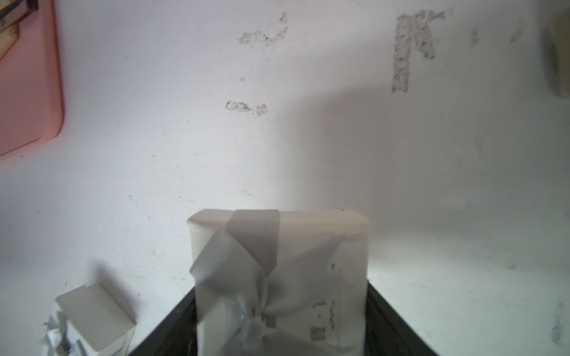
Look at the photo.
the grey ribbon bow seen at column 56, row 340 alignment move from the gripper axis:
Left: 0.211 m and down: 0.122 m.
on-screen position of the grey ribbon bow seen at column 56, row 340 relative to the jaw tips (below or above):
Below.
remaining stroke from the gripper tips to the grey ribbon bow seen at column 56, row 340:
0.038 m.
